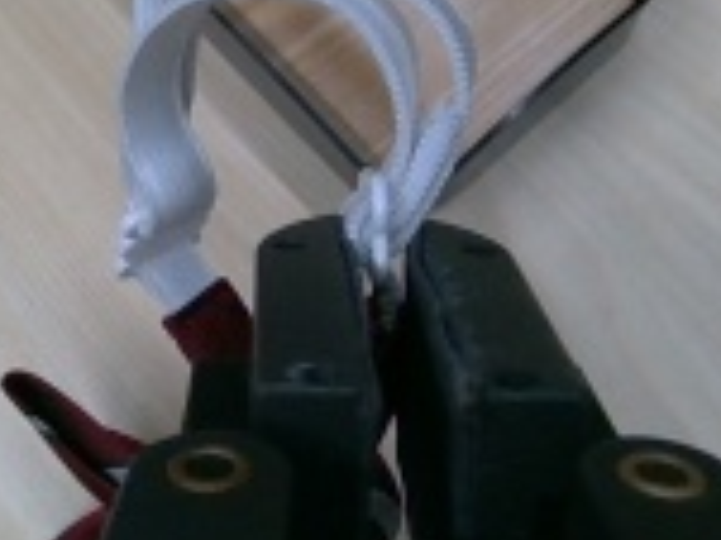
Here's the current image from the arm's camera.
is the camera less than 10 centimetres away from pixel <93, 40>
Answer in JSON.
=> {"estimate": false}
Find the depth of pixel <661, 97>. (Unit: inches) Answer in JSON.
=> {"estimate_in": 11.3}
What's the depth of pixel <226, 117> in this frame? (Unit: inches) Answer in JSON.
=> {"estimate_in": 11.3}
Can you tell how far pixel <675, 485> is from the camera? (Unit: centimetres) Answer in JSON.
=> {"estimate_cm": 7.2}
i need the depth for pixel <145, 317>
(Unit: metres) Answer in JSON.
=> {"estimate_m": 0.274}
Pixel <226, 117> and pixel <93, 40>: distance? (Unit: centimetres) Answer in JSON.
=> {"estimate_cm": 4.7}
